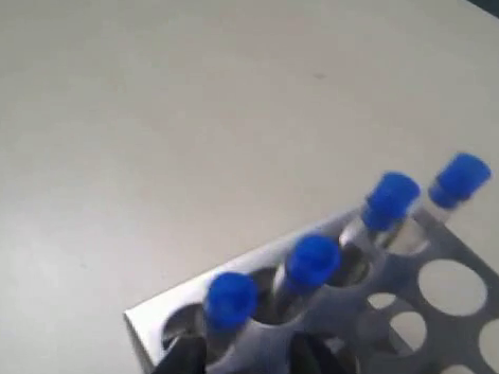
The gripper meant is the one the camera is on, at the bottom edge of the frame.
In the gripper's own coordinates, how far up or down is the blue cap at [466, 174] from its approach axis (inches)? up by 1.3 inches
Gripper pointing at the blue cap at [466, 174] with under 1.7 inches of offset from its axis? no
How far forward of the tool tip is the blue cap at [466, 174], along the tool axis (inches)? 2.0 inches
